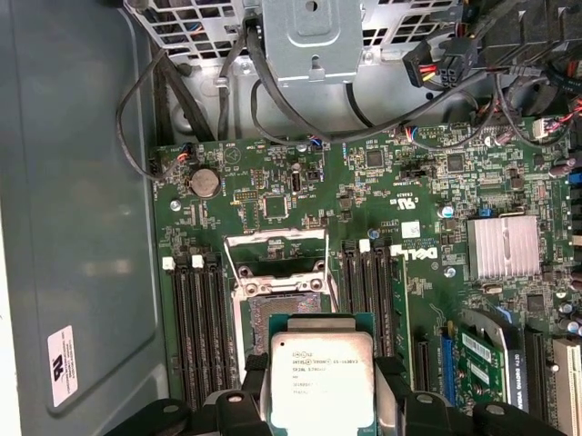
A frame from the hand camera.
**open gripper how much for the finned heatsink near (504, 250)?
(A) 4.7 centimeters (B) 2.8 centimeters**
(A) 4.7 centimeters

**How far is the motherboard near (447, 242) from me, looking through this camera?
(A) 56.6 centimeters (B) 17.5 centimeters (C) 38.3 centimeters (D) 25.9 centimeters**
(D) 25.9 centimeters

**How far apart, point to point, are the finned heatsink near (504, 250) and the motherboard near (447, 242)?
(A) 1.4 centimeters (B) 0.9 centimeters (C) 2.3 centimeters (D) 3.8 centimeters**
(D) 3.8 centimeters

